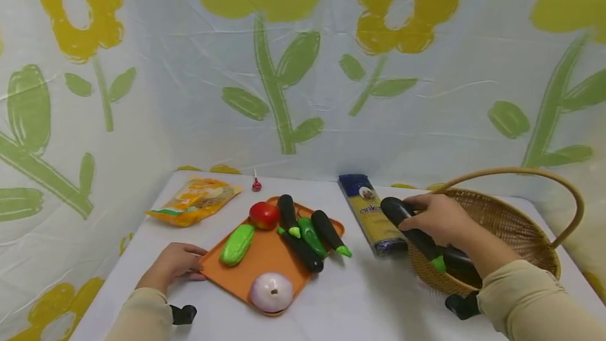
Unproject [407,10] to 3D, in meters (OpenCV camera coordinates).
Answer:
(0.192, -0.329, 0.642)

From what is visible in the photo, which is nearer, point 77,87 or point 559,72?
point 77,87

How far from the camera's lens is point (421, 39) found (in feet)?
2.227

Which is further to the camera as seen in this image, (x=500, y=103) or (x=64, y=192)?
(x=500, y=103)

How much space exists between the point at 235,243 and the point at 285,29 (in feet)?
1.604

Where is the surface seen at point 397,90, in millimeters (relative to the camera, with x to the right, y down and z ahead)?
(209, -195, 750)

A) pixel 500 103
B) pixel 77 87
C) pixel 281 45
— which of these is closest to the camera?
pixel 77 87

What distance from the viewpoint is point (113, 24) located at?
610mm

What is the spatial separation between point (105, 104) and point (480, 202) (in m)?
0.831

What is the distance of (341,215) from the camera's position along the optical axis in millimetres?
812

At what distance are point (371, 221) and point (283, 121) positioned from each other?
1.124ft

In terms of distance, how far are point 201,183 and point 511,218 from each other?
0.725 metres

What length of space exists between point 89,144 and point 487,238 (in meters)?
0.700

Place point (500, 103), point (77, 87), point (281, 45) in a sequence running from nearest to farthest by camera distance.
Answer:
point (77, 87), point (281, 45), point (500, 103)

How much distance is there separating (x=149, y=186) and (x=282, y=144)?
1.249 ft

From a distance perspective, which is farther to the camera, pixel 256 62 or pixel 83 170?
pixel 256 62

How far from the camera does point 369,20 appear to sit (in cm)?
64.8

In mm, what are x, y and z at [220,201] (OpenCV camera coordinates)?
(-210, 87, 810)

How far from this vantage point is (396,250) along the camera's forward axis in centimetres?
71.6

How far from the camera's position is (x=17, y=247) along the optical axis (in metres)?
0.490

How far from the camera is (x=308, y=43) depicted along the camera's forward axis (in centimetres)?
67.2

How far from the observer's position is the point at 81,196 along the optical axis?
615mm

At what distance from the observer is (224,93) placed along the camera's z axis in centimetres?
74.4
